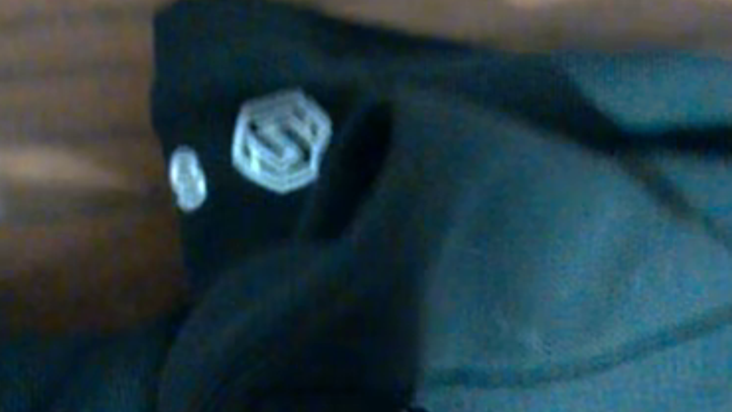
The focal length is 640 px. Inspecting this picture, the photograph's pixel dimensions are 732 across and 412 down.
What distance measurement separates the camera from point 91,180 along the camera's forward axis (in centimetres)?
12.8

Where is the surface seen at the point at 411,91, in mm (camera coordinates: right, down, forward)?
(8, -21, 118)

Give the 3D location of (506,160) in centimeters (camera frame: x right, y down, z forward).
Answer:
(2.5, -0.8, 11.8)

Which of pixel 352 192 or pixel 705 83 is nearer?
pixel 352 192

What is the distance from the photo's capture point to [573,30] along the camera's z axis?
0.487 feet

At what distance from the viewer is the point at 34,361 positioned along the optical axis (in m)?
0.11

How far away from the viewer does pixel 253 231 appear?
11.3 cm

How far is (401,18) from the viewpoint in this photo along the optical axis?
137 mm

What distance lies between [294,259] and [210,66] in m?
0.04

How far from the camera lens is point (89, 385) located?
11.2 centimetres

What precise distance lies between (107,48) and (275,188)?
0.05 m

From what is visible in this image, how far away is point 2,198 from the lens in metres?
0.12

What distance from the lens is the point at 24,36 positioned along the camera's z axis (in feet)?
0.39

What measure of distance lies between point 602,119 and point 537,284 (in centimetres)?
3.6

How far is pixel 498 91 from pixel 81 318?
9.9 centimetres

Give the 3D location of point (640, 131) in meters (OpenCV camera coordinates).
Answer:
(0.054, -0.015, 0.133)

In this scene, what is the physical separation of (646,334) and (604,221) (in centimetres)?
2.9

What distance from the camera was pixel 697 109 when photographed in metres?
0.14

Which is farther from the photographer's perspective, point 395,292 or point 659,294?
point 659,294

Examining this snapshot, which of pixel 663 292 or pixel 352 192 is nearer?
pixel 352 192

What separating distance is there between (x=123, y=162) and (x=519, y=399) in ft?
0.31
